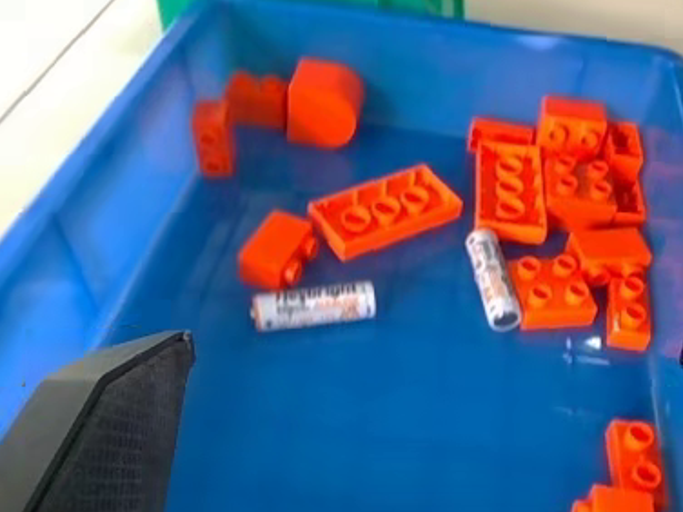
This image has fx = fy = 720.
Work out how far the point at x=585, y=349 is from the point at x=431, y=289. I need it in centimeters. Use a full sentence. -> The vector from the point at x=585, y=349 to the point at x=431, y=289 has a length of 6.3 centimetres.
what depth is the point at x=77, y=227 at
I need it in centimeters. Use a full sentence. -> The depth of the point at x=77, y=227 is 24.4 centimetres.
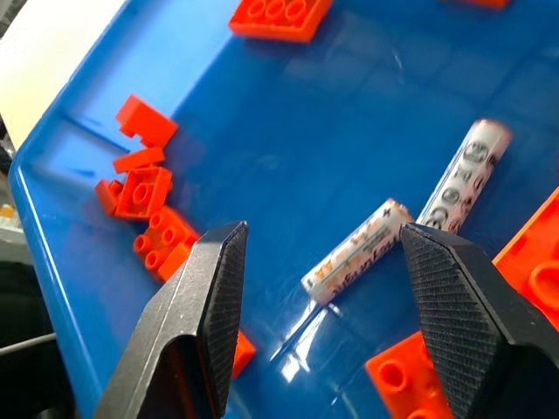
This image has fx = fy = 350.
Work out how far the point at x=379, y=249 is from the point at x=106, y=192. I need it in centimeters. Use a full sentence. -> The vector from the point at x=379, y=249 to the point at x=106, y=192 has a length of 17.3 centimetres.
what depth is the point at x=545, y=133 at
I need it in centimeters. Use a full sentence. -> The depth of the point at x=545, y=133 is 11.8 centimetres.
